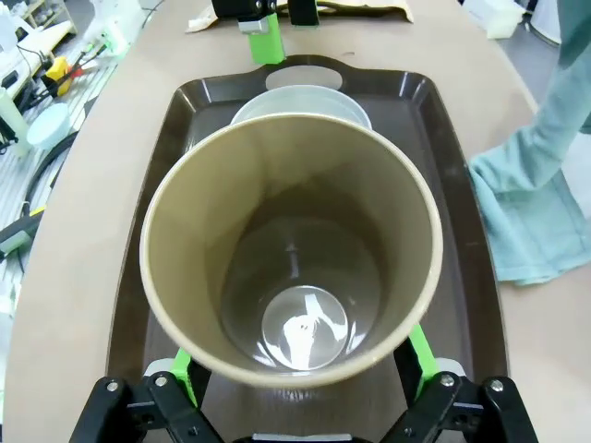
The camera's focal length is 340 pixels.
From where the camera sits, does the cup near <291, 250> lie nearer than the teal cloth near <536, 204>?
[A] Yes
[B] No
[A]
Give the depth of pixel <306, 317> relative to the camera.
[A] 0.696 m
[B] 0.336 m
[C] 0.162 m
[C]
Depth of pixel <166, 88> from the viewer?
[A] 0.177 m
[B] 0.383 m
[B]
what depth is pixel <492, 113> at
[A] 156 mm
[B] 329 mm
[B]
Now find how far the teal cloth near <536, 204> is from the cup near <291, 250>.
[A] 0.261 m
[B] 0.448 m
[A]
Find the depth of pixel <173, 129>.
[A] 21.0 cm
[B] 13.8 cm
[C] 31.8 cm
[C]
